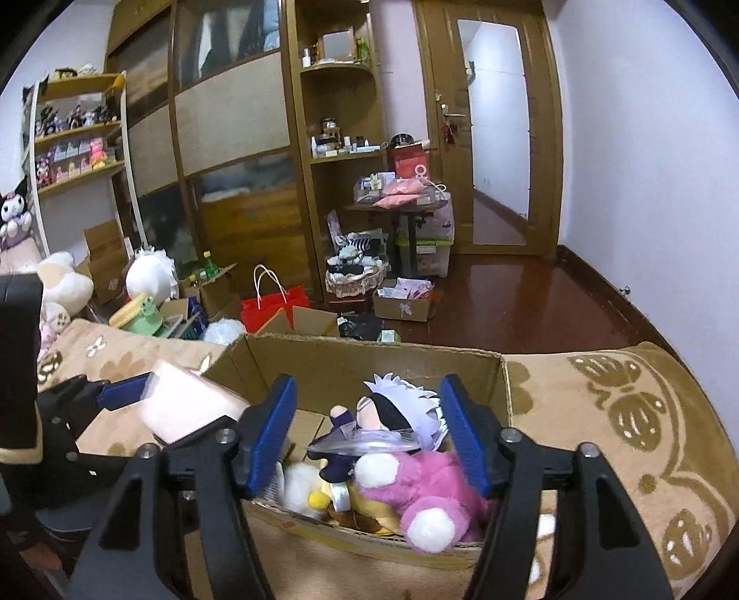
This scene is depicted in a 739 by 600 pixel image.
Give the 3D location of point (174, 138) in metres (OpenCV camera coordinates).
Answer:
(-1.007, -0.875, 1.035)

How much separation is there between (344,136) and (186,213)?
91.3 centimetres

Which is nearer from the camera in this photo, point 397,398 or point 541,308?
point 397,398

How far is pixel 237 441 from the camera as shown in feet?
0.237

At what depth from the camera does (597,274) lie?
4.141ft

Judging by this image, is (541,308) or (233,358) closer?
(233,358)

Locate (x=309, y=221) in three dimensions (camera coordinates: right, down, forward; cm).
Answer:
(-25.9, -37.8, 120.8)

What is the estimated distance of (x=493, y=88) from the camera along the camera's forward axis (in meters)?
1.265

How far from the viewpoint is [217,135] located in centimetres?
103.3

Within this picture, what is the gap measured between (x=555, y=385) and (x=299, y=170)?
118.4 cm

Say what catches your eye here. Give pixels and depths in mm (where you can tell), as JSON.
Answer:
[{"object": "purple-haired doll", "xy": [397, 416], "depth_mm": 198}, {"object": "clear plastic bag", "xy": [365, 441]}, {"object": "pink plush", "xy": [430, 489], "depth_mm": 109}]

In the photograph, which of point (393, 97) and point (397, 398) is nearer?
point (397, 398)

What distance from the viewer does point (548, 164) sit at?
1.411m

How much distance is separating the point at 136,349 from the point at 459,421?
2.050ft

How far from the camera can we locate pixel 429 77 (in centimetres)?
125.8

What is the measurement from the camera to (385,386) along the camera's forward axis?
22.6 centimetres

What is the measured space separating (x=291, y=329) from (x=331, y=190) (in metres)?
0.778

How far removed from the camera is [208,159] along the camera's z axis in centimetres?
109.9
